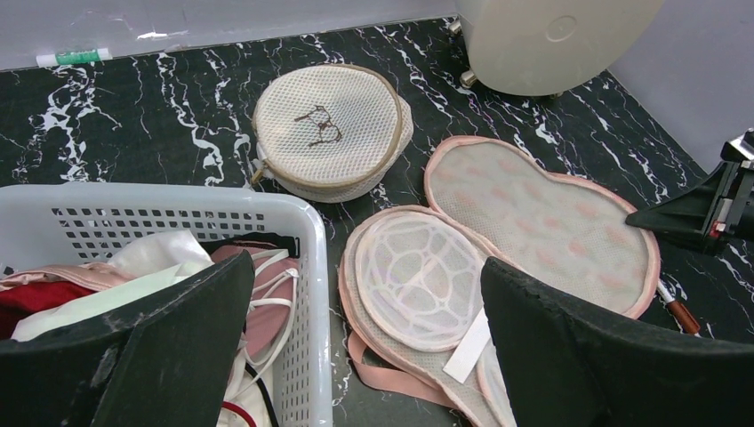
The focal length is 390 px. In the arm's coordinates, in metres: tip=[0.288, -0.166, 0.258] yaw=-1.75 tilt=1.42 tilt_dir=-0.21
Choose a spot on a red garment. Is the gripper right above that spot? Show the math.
Red garment: at (29, 298)
Going straight down, the gripper lands at: (326, 347)
Offset right in the image ~ -0.206 m
Offset up in the image ~ 0.025 m
Image right, in the arm's axes = (cos(yaw), sin(yaw)) = (cos(-1.75), sin(-1.75)) = (-0.178, -0.984)
Image up, in the arm's axes = (-sin(yaw), cos(yaw)) = (0.984, -0.178)
Move = offset right * image right + offset up * image up = -0.206 * (-0.178, -0.984) + 0.025 * (0.984, -0.178) = (0.061, 0.198) m
Target = tip + move = (0.288, -0.166) + (0.061, 0.198) = (0.349, 0.032) m
Length of the move = sqrt(0.061**2 + 0.198**2) = 0.207 m
Lined up (within 0.02 m)? 0.207 >= 0.02, so no
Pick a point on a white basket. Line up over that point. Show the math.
White basket: at (69, 222)
Going straight down, the gripper lands at: (326, 347)
Offset right in the image ~ -0.211 m
Offset up in the image ~ 0.092 m
Image right, in the arm's axes = (cos(yaw), sin(yaw)) = (cos(-1.75), sin(-1.75)) = (-0.178, -0.984)
Image up, in the arm's axes = (-sin(yaw), cos(yaw)) = (0.984, -0.178)
Move = offset right * image right + offset up * image up = -0.211 * (-0.178, -0.984) + 0.092 * (0.984, -0.178) = (0.128, 0.191) m
Target = tip + move = (0.288, -0.166) + (0.128, 0.191) = (0.416, 0.025) m
Length of the move = sqrt(0.128**2 + 0.191**2) = 0.230 m
Lined up before moving (within 0.02 m)? 0.230 >= 0.02, so no
